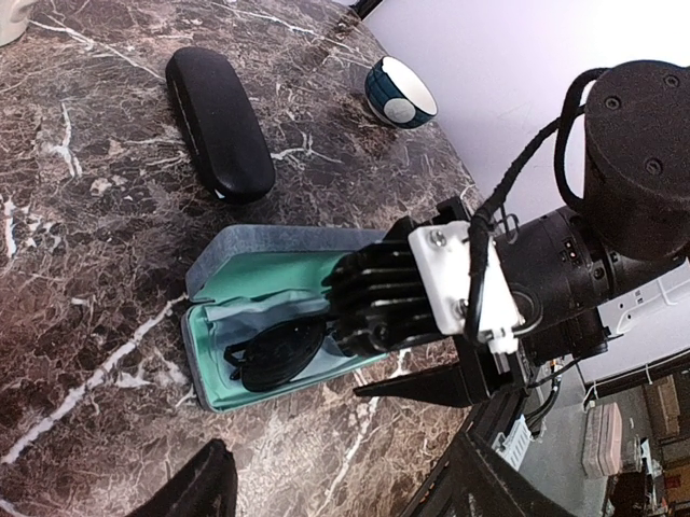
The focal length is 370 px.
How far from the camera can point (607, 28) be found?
460mm

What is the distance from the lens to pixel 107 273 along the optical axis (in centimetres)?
19.8

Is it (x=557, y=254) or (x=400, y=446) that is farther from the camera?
(x=400, y=446)

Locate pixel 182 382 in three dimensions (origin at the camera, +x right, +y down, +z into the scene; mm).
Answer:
(-92, 74, 203)

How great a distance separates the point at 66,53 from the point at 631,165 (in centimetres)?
37.9

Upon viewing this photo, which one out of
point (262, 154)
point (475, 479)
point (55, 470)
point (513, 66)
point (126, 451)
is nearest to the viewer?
point (475, 479)

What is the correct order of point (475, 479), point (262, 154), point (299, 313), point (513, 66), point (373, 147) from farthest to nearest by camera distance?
point (513, 66)
point (373, 147)
point (262, 154)
point (299, 313)
point (475, 479)

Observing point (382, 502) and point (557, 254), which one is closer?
point (557, 254)

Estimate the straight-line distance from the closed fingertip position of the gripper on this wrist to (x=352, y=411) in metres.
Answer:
0.191

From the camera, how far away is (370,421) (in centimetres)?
28.0

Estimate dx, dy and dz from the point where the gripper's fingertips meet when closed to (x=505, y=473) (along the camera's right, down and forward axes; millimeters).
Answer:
(35, -7, -26)

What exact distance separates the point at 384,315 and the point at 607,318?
454mm

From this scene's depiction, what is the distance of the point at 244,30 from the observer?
1.288ft

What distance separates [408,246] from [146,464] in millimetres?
183

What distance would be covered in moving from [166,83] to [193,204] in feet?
0.423

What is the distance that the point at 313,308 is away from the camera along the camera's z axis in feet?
0.826

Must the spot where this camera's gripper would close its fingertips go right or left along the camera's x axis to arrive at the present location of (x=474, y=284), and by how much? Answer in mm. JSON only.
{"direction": "right", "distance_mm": 45}

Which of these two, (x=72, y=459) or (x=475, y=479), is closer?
(x=475, y=479)

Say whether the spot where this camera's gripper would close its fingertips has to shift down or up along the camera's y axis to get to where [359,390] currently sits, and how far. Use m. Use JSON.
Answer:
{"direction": "down", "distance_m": 0.024}

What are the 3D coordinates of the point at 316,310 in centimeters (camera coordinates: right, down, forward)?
(-1.3, 3.4, 24.9)

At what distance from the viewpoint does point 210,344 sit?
0.713 feet

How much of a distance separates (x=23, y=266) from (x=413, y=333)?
213mm

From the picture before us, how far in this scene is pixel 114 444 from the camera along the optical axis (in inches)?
6.34

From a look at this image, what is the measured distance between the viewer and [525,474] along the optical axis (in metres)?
0.386

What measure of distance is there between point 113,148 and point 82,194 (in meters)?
0.047

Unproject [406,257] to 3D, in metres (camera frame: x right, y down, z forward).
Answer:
(0.024, -0.001, 0.121)

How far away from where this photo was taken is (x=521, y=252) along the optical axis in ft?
0.547
